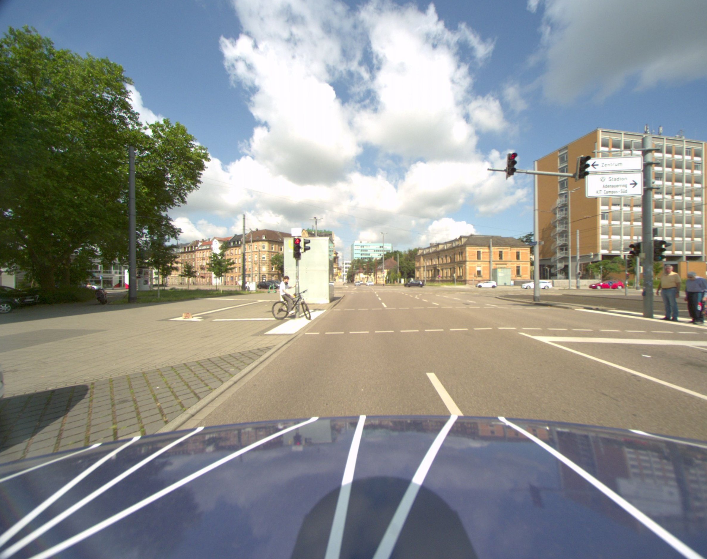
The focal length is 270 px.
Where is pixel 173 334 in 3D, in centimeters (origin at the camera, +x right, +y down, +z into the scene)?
(-604, 184, 934)

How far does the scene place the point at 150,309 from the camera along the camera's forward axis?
51.9 ft

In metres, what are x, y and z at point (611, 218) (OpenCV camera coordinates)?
(64.03, -15.15, 64.49)

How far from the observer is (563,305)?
15517mm

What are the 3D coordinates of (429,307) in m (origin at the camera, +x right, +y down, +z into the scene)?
(4.16, 1.54, 14.53)

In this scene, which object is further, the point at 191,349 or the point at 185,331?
the point at 185,331

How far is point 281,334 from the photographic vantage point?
27.8 ft

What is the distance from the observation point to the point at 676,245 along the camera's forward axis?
224ft

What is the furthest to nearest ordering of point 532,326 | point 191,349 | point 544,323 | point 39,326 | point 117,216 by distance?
point 117,216 → point 39,326 → point 544,323 → point 532,326 → point 191,349

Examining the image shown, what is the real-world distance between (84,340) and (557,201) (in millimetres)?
96533

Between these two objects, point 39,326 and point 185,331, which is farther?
point 39,326

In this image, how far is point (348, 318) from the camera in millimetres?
11496

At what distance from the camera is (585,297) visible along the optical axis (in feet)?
74.5

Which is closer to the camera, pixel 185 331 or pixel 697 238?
pixel 185 331

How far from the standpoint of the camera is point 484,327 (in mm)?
8498

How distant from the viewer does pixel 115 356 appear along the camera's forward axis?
21.5 ft

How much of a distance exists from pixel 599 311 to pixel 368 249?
79.9 ft

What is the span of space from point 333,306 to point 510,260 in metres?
71.9

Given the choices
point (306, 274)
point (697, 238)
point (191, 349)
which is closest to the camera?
point (191, 349)

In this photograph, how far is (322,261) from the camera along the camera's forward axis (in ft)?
55.6

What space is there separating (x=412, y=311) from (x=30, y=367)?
38.9 feet

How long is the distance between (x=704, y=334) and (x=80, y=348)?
57.6ft

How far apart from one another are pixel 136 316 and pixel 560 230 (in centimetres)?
9265
